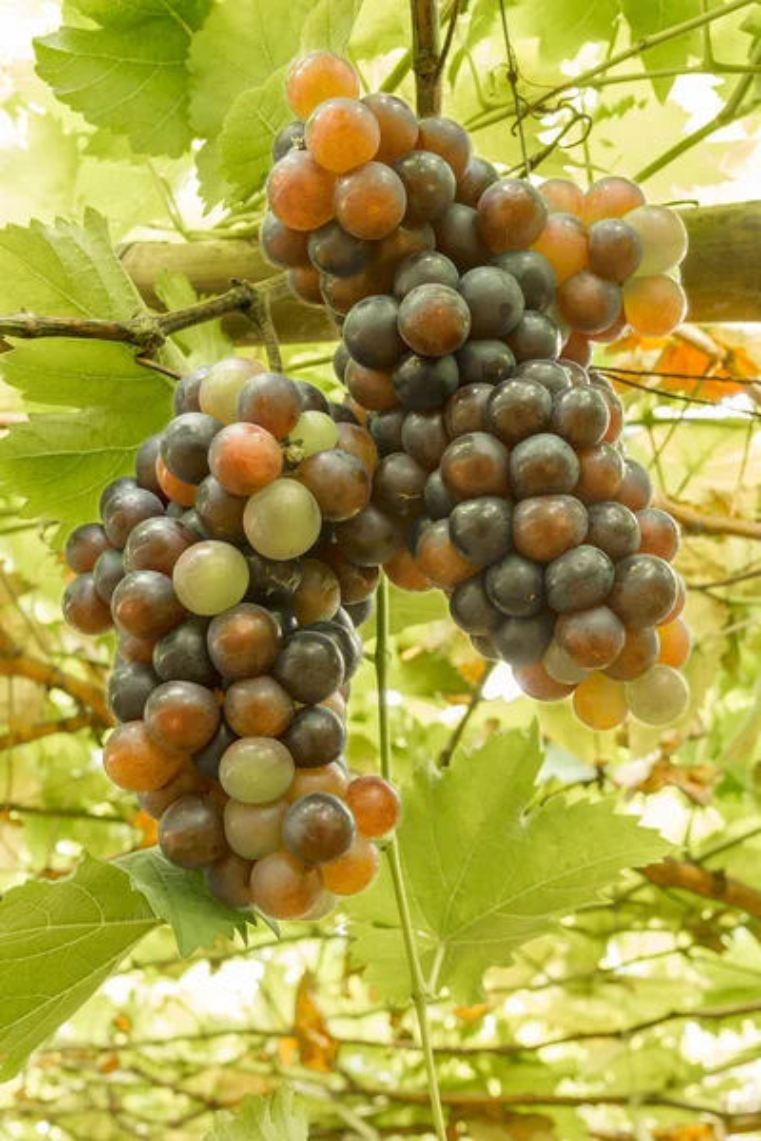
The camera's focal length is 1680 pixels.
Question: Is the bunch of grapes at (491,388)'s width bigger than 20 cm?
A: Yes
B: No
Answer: B

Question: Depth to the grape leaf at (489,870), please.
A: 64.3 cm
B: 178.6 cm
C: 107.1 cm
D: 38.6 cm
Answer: A

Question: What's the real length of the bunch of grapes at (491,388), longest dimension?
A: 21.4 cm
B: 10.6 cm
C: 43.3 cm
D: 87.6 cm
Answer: A

